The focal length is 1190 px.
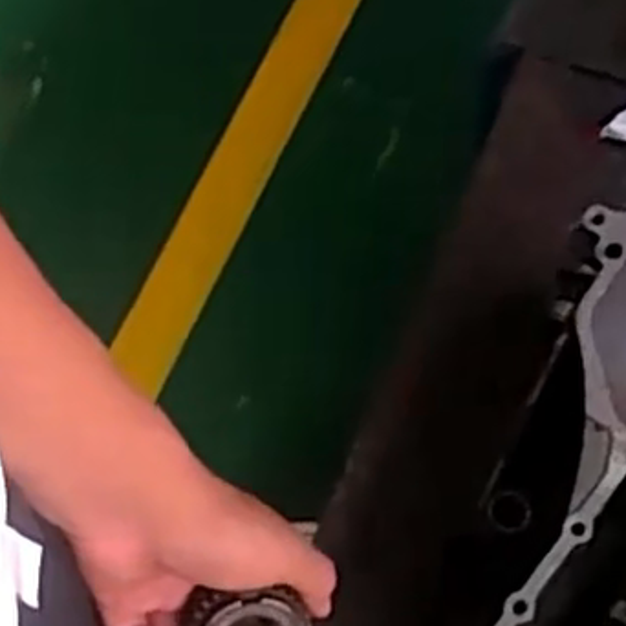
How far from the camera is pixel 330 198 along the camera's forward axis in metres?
1.594

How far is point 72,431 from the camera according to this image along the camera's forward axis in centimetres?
47.0

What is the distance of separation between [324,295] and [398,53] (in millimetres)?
371

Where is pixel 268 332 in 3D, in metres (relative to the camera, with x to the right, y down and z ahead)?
(-0.055, 0.024, 1.472)

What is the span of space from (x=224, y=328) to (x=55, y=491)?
3.380 ft

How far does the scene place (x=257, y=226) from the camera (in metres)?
1.595

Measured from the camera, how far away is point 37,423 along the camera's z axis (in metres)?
0.465

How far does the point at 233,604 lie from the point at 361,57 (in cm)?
119.7

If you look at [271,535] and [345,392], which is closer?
[271,535]

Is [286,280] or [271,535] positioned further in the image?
[286,280]

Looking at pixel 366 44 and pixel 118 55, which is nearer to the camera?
pixel 366 44

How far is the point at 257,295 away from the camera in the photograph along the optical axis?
151.5 centimetres

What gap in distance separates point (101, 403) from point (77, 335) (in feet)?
0.097

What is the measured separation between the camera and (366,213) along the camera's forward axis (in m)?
1.531

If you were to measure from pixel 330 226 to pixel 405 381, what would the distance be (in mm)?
792

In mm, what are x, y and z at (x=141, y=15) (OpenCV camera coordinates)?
(-282, -490, 2039)

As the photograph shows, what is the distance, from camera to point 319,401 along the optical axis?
53.72 inches

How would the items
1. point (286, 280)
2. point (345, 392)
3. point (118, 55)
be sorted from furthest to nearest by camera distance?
point (118, 55) → point (286, 280) → point (345, 392)

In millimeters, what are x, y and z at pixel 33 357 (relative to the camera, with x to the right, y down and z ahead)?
(-105, 17, 456)

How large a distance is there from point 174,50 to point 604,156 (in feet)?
4.317

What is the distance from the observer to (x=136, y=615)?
1.811ft

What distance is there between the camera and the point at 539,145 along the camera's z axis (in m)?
0.843

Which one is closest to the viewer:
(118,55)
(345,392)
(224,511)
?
(224,511)
